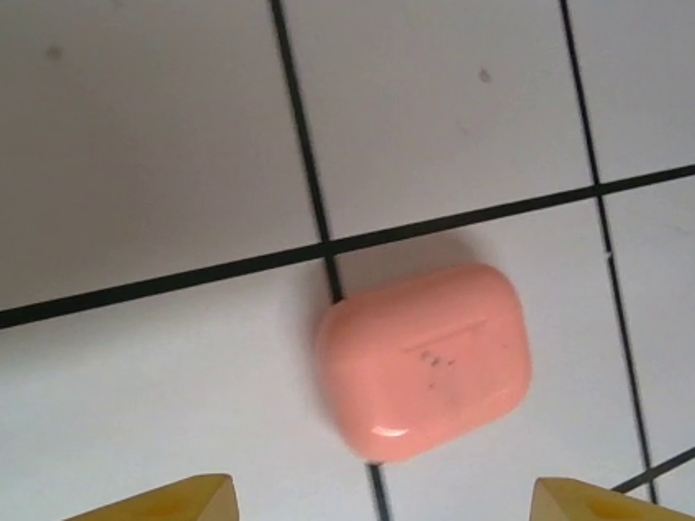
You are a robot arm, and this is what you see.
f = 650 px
Range to the tiles at (82, 89) in inches?
Answer:
6.0
Quick one: depth of the surface at (523, 379) in inches?
Answer:
6.9
Could you estimate how far the surface at (312, 335) is from the camera in inches?
Answer:
6.7
I want to know how far the surface at (308, 92) is from the camera. [inches]
Answer:
6.8
What depth does the camera see the surface at (240, 213) at in inches?
Answer:
6.5
Give the depth of the surface at (645, 310) relative to the camera. [inches]
Answer:
8.7
does the surface at (292, 415) sit further than 12in away from the lens
Reply YES or NO.
Answer:
NO.
How long would a straight line from the surface at (308, 92) to the tiles at (82, 89) be in inches?
Answer:
2.2
